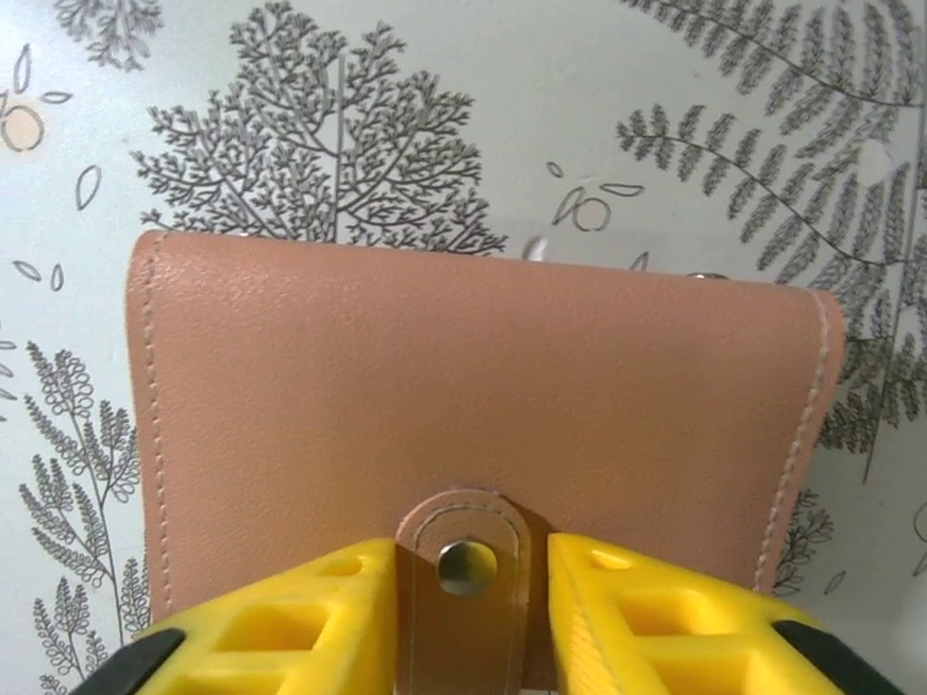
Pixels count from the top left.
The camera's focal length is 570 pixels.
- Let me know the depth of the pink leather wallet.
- 8.2 cm
